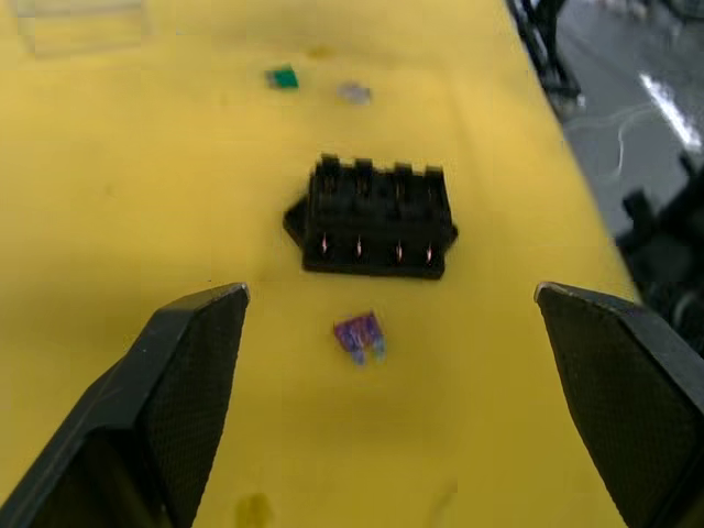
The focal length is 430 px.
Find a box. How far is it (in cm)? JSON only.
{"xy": [375, 219], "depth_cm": 19.0}
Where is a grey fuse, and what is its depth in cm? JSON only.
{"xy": [352, 91], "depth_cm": 28.0}
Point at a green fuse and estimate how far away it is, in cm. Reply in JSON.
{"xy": [282, 77], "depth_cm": 27.4}
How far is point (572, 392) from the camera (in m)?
0.09
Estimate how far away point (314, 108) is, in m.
0.26
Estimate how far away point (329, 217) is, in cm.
18.8
